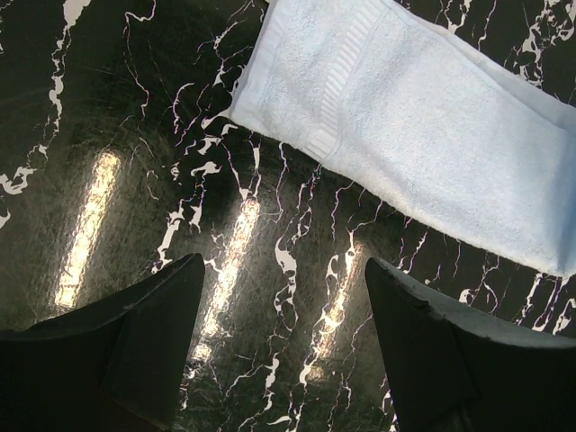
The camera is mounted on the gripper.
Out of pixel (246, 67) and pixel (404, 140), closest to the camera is pixel (246, 67).
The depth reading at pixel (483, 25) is 33 cm.
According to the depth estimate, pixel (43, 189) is 24 cm from the camera.
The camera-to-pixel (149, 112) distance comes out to 26 cm.
